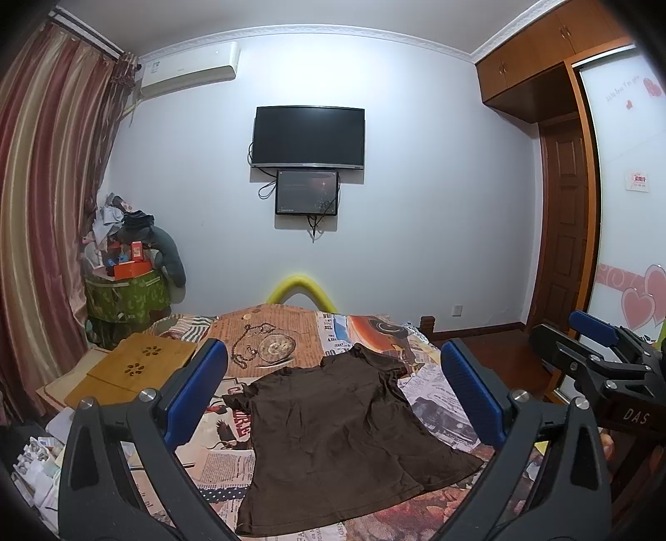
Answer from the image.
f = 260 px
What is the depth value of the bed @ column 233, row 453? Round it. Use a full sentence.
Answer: The distance from the camera to the bed @ column 233, row 453 is 0.3 m.
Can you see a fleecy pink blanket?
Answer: no
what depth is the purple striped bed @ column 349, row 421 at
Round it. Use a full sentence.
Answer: The camera can't see the purple striped bed from here.
